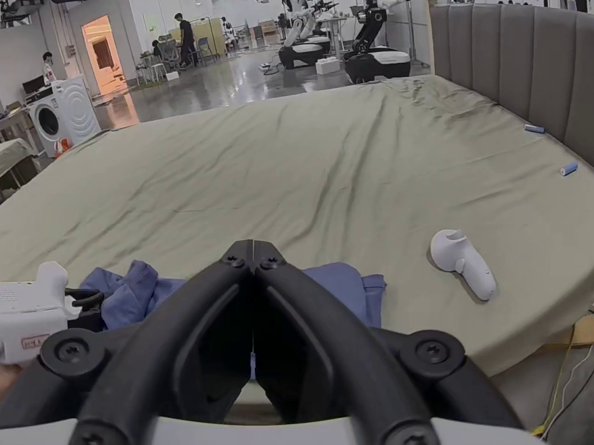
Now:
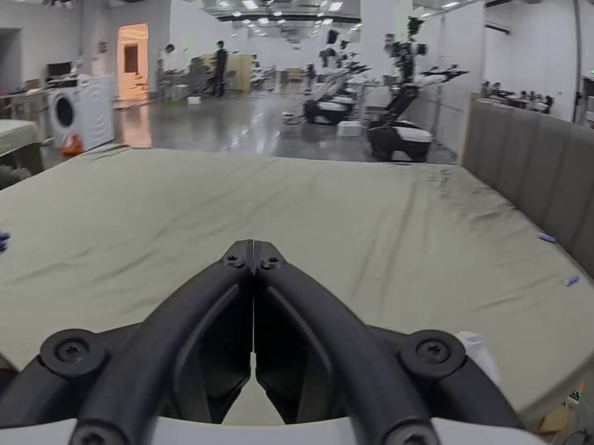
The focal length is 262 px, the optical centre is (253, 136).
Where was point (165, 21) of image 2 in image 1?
[126, 9]
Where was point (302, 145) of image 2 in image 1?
[285, 91]
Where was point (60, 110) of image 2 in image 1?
[43, 121]
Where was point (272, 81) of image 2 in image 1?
[247, 39]
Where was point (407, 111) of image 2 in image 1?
[380, 36]
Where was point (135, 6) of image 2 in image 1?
[92, 2]
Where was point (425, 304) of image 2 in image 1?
[398, 207]
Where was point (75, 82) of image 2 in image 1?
[50, 90]
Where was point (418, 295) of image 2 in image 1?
[390, 198]
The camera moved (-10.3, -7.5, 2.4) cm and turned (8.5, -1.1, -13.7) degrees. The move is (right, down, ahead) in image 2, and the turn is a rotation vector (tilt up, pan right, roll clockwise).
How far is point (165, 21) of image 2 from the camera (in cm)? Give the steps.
Match in image 1: (126, 9)
Lens distortion: too large to triangulate
Depth by eye ~ 684.1 cm
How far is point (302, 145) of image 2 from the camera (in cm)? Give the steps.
Match in image 1: (285, 91)
Lens distortion: small
Without the rotation = (285, 91) rotated by (-8.5, 1.1, 13.7) degrees = (295, 139)
Disparity in x = 295 - 302 = -7 px, too small to triangulate
Depth by eye ~ 308.0 cm
